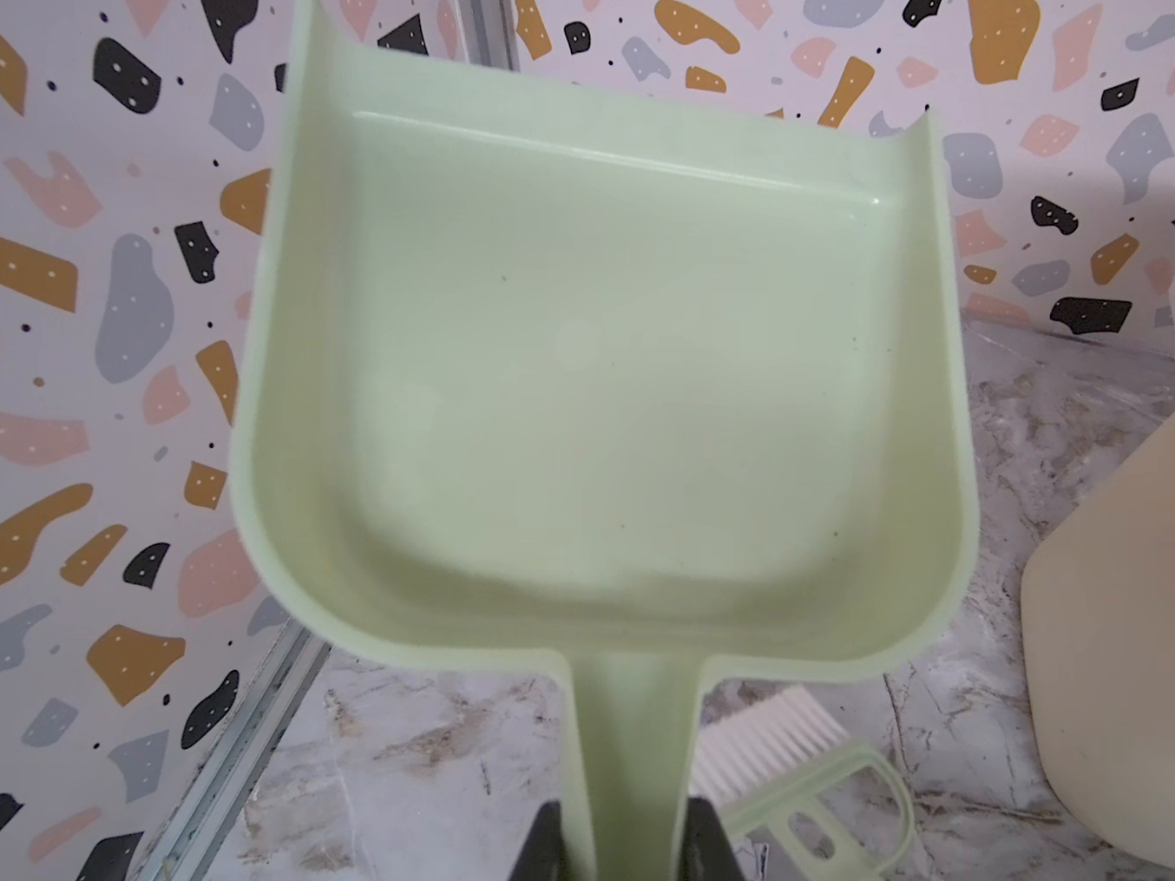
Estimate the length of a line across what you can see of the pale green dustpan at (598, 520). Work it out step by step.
Real size ~ 11.7 cm
Edges: (231, 464), (968, 577)
Size in pixels = sqrt((968 - 231)**2 + (577 - 464)**2) = 746 px
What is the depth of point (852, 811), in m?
0.33
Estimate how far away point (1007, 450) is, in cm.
44.3
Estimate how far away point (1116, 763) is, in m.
0.28
